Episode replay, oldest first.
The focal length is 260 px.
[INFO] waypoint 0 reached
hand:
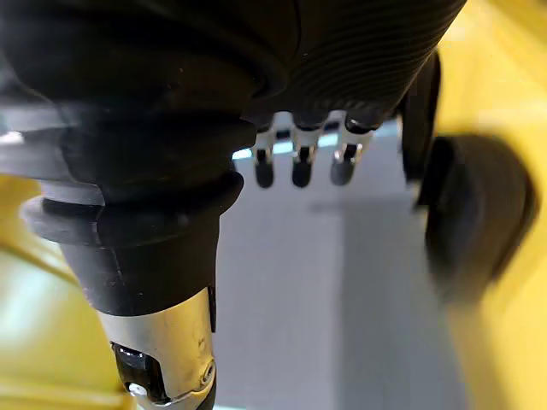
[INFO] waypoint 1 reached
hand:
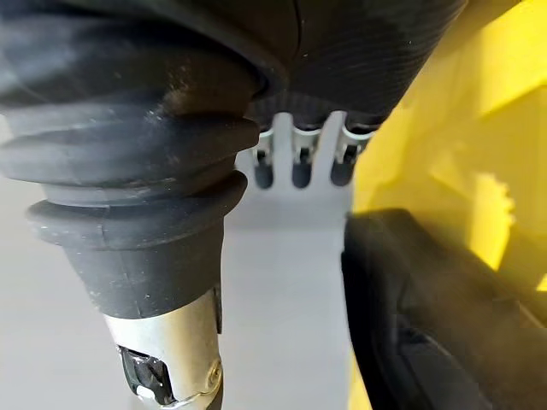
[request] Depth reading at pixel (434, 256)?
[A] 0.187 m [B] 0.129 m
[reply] B
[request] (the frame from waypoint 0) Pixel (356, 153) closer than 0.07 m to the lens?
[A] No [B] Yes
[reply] A
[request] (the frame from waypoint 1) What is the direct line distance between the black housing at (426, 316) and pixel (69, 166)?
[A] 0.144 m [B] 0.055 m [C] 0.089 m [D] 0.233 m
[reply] A
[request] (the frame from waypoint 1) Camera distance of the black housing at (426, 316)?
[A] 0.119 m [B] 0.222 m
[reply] A
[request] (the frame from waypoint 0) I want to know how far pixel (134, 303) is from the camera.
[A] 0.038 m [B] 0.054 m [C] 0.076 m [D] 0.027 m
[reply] C
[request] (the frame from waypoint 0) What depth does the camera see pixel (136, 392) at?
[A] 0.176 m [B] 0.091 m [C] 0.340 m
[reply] B
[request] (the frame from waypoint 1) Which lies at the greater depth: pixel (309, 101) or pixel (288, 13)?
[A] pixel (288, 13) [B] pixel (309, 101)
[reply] B
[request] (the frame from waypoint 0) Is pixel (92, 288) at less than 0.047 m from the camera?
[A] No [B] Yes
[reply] A
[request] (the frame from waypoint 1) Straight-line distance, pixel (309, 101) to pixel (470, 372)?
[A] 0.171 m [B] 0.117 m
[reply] B
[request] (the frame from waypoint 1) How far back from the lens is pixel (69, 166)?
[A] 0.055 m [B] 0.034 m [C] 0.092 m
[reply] A
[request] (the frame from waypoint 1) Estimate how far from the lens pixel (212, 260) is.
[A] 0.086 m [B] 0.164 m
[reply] A
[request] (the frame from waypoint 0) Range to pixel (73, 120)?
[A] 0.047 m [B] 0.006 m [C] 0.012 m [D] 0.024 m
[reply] A
